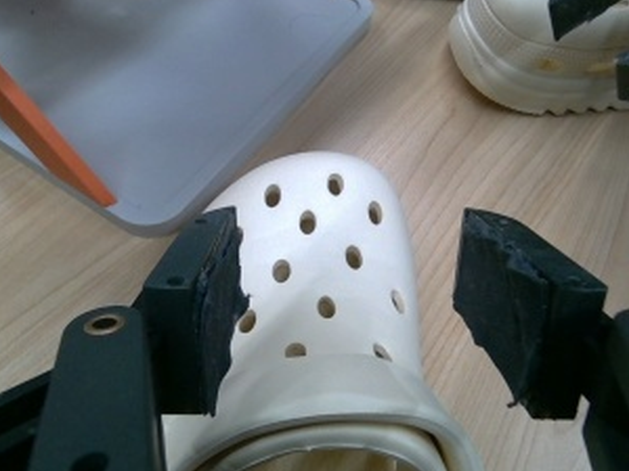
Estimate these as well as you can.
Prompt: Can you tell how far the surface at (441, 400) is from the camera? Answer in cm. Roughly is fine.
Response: 20

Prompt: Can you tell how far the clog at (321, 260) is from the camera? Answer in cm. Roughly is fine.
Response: 15

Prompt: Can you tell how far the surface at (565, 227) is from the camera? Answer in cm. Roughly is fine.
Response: 26

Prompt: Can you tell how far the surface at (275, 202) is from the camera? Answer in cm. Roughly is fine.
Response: 17

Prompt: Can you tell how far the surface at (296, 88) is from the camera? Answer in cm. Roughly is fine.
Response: 28

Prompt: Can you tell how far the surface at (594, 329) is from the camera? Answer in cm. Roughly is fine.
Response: 7

